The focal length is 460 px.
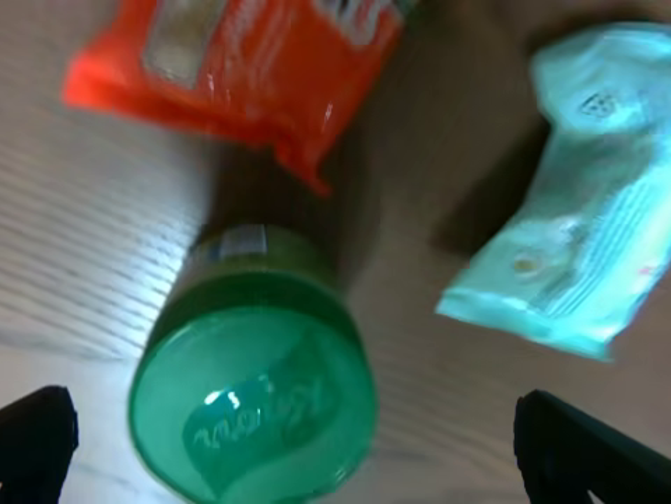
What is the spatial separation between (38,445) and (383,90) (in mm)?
159

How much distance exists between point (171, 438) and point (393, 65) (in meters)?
0.151

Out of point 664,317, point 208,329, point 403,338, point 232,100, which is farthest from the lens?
point 664,317

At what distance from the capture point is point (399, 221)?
0.647ft

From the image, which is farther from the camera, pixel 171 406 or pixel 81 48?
pixel 81 48

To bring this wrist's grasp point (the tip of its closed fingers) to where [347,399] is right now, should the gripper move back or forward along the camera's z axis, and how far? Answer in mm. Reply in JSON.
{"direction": "forward", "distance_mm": 27}

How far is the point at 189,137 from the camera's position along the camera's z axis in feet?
0.565

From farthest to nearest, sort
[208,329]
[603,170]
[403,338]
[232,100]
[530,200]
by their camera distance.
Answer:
[403,338], [530,200], [603,170], [232,100], [208,329]

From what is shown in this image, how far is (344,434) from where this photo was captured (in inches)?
4.92

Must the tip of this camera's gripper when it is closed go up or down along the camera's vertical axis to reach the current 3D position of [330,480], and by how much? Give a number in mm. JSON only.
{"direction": "down", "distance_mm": 32}

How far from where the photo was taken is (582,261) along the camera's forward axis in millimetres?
169

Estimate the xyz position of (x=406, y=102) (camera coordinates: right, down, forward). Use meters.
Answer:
(0.027, -0.059, 0.182)

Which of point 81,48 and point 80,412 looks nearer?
point 81,48

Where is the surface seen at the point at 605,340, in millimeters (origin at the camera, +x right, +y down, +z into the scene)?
(112, 37, 199)

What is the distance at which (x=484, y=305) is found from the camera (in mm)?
182

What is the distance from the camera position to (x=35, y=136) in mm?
162

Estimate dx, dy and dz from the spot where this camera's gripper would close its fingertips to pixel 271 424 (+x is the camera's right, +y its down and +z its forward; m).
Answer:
(-0.007, 0.013, 0.027)

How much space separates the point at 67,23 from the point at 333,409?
0.159 metres

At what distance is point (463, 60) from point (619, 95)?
0.055 meters

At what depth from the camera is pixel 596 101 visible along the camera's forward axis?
0.165 metres

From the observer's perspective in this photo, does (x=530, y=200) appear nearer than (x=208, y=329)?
No

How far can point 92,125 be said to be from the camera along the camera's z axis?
0.165 meters

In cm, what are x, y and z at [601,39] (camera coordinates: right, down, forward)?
(9.4, -7.5, 16.9)

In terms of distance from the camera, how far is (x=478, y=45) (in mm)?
180

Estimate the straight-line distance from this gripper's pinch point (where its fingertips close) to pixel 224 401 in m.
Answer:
0.029

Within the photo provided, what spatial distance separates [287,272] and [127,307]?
0.103 metres

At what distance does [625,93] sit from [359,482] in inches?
8.18
